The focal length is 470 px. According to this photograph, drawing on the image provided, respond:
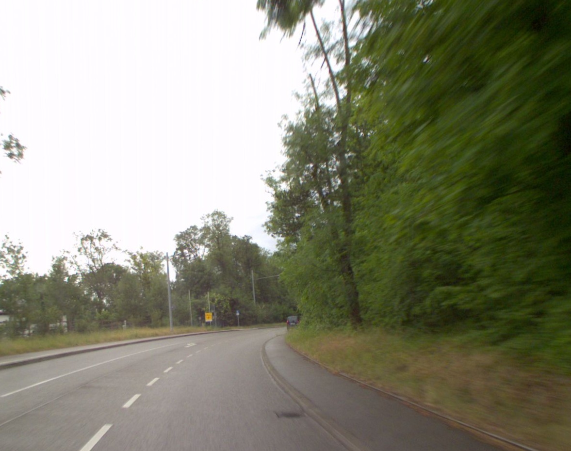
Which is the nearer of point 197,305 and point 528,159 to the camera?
point 528,159

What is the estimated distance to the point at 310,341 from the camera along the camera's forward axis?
17.6m

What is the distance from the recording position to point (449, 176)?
6.19 metres

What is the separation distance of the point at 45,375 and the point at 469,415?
11064 millimetres

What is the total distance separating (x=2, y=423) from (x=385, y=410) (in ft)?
18.6

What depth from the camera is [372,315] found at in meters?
14.7

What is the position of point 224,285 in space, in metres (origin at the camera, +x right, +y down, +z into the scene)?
(-10.25, 9.69, 77.47)

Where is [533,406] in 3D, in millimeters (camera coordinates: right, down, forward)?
(2568, 1935, 5483)

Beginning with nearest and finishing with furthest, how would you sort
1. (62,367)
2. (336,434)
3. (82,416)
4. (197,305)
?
1. (336,434)
2. (82,416)
3. (62,367)
4. (197,305)

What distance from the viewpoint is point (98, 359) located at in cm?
1688

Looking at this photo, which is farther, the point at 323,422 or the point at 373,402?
the point at 373,402

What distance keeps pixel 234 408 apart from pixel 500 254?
5425mm

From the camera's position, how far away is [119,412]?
700cm

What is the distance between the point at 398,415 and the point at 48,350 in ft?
66.4

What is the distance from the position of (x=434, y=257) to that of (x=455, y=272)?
537 mm

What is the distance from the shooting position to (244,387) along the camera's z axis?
10.2m

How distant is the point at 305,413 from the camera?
7.65 m

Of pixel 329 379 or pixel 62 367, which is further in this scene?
pixel 62 367

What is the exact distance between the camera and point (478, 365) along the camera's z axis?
7.77 metres

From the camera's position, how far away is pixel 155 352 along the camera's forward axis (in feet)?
68.8

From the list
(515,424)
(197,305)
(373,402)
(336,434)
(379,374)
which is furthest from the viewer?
(197,305)

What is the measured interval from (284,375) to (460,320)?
13.5ft

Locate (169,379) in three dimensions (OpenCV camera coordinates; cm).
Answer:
(-294, 385, 1135)
